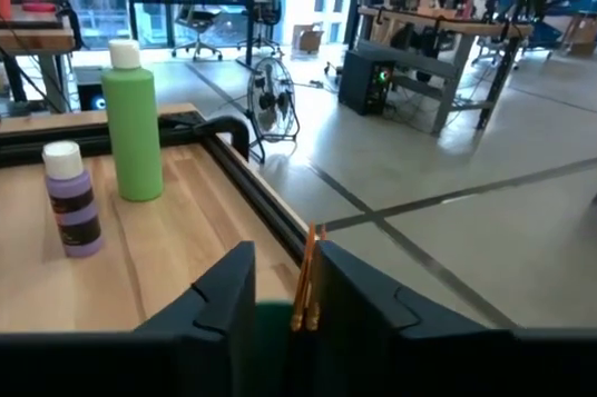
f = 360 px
Do I correct left or right to get aligned with the purple bottle at (70, 189)? Left.
How far should the end effector advance along its axis to be level with the purple bottle at (70, 189) in centimetres? Around 17.7 cm.
